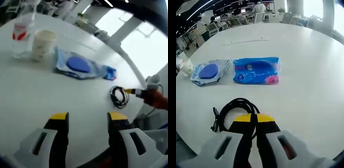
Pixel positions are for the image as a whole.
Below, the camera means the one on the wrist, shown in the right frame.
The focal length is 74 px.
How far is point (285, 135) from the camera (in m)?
0.06
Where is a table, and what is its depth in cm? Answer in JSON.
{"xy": [315, 70], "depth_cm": 19.5}
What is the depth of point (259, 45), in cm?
33.0
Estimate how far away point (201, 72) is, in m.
0.26
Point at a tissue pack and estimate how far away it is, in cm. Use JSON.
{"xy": [255, 70], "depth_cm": 21.1}
